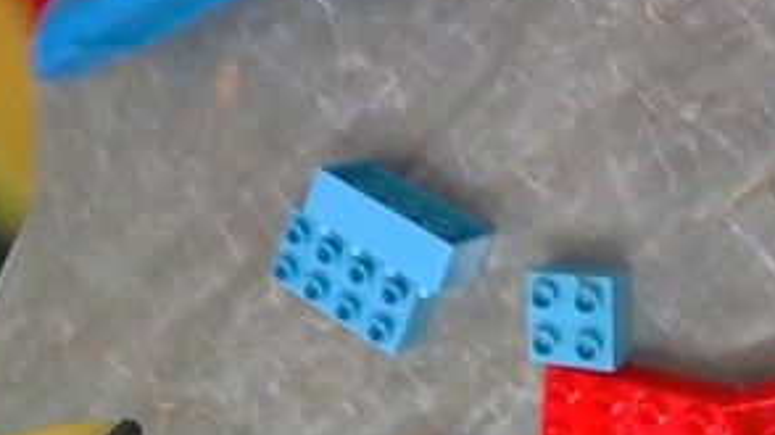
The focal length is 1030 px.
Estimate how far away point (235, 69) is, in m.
0.440
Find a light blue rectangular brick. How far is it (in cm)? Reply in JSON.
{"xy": [380, 212], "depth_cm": 37.0}
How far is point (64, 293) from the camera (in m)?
0.491
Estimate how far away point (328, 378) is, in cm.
42.2
